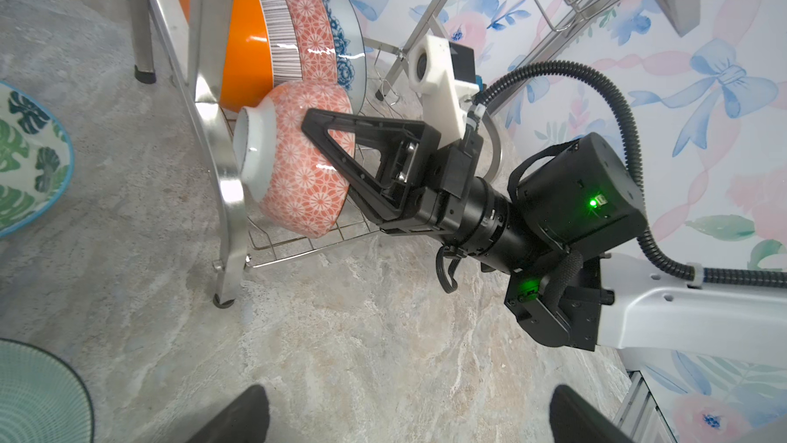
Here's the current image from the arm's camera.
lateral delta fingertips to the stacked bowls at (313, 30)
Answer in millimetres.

left by 81

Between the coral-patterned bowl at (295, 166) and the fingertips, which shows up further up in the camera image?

The coral-patterned bowl at (295, 166)

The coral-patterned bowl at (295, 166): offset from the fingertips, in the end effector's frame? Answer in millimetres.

left by 74, then up by 37, then forward by 127

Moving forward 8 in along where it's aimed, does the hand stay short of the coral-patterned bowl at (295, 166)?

No

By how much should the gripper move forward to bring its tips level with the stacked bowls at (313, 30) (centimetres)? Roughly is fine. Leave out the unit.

23

